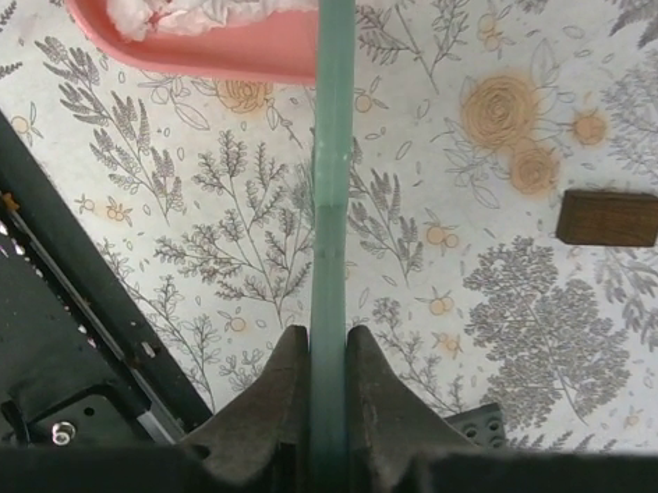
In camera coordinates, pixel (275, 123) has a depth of 0.33 m.
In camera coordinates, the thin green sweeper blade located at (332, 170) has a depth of 0.13 m.
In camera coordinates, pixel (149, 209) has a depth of 0.33 m.
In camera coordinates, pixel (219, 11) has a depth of 0.28 m.
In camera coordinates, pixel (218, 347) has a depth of 0.37 m.
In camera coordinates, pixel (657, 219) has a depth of 0.36 m.
